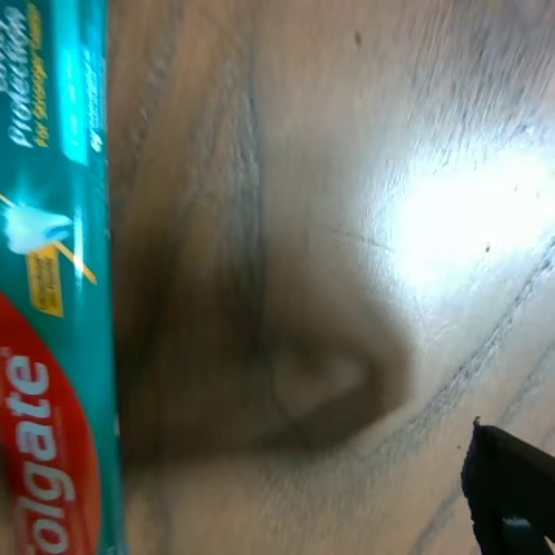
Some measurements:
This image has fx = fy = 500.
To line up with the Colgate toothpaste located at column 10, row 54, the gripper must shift left.
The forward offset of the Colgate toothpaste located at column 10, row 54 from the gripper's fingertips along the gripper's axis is 1.0 centimetres.
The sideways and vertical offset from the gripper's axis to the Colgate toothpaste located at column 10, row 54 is 2.9 centimetres to the left and 7.0 centimetres up.
